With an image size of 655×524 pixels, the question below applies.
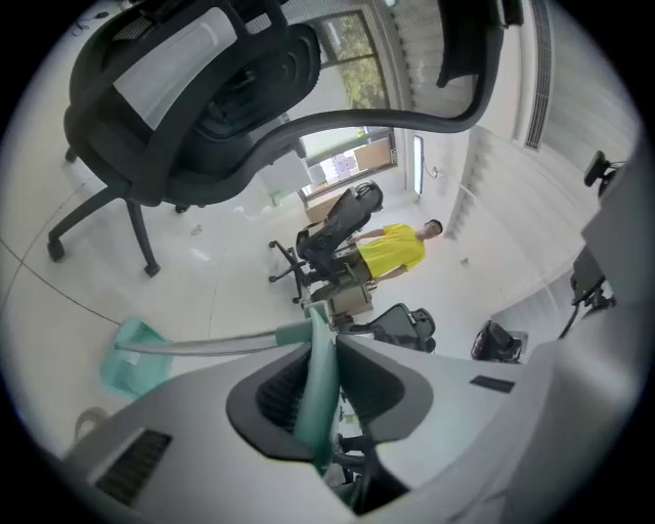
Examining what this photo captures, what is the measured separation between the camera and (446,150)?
2.928 metres

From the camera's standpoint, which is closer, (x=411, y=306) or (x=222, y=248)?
(x=222, y=248)

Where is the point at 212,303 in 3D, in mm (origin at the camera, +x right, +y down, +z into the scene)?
(-936, 341, 1032)

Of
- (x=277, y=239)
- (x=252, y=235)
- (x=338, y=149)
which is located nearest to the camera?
(x=252, y=235)

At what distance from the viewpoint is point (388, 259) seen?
2378 millimetres

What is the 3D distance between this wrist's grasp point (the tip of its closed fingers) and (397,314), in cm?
215.3

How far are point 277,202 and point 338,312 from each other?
2.977 m

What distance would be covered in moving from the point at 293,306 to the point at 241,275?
102.0 centimetres

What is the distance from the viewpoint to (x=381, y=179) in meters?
5.423

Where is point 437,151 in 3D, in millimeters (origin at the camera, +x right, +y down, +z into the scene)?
(3026, -3072, 3279)

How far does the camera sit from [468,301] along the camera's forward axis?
3.546m

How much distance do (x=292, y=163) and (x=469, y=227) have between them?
4753 mm

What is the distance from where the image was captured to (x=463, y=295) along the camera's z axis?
3.678 metres

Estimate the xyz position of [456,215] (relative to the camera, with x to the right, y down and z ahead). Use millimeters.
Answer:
(3722, -1333, 3679)

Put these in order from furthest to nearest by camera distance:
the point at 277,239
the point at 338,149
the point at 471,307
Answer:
1. the point at 338,149
2. the point at 471,307
3. the point at 277,239

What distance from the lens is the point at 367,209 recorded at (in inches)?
56.48

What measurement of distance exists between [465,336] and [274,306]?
15.985 ft

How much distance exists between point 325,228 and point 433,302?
404.4 centimetres

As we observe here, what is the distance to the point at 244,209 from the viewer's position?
1854mm

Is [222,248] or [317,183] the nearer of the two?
[222,248]

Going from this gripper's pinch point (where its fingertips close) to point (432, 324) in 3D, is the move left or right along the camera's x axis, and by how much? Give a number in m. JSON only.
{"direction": "right", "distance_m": 1.249}

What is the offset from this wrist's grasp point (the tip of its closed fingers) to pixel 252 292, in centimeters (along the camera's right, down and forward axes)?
(-84.3, 28.5, 142.8)

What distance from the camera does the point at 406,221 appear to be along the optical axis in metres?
5.421

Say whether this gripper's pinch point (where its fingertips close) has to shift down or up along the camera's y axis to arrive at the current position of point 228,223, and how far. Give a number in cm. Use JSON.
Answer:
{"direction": "up", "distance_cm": 46.4}

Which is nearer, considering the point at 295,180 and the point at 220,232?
the point at 220,232

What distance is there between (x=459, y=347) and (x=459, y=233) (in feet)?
10.956

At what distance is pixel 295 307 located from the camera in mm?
2303
